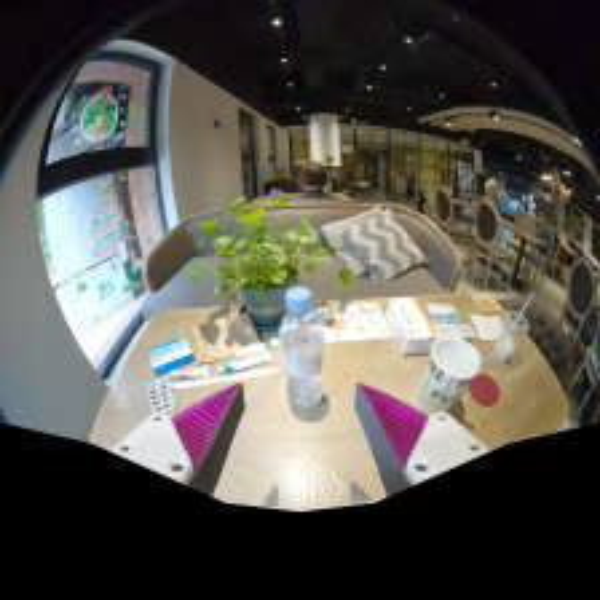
> Say which is more distant from the camera: the wooden table at pixel <295, 462> or the patterned cushion at pixel <379, 242>. Answer in a sentence.
Of the pair the wooden table at pixel <295, 462> and the patterned cushion at pixel <379, 242>, the one farther out is the patterned cushion.
> Say which is more distant from the camera: the surface at <255, 494> or the surface at <472, 427>. Answer in a sentence.
Of the pair the surface at <255, 494> and the surface at <472, 427>, the one farther out is the surface at <472, 427>.
> Say which is more distant from the camera: the surface at <320, 154> or the leafy potted plant at pixel <266, 261>. Answer in a sentence.
Of the pair the surface at <320, 154> and the leafy potted plant at pixel <266, 261>, the one farther out is the surface at <320, 154>.
> Say which is more distant from the camera: the surface at <180, 312> or the surface at <403, 172>. Answer in a sentence.
Of the pair the surface at <180, 312> and the surface at <403, 172>, the one farther out is the surface at <403, 172>.
> Say which is more distant from the camera: the surface at <429, 127> or the surface at <135, 204>. Answer in a sentence.
Of the pair the surface at <429, 127> and the surface at <135, 204>, the one farther out is the surface at <429, 127>.
> The wooden table at pixel <295, 462> from the leafy potted plant at pixel <266, 261>, distance in meters? Answer in a sentence.
The segment joining the wooden table at pixel <295, 462> and the leafy potted plant at pixel <266, 261> has a length of 0.373 m.
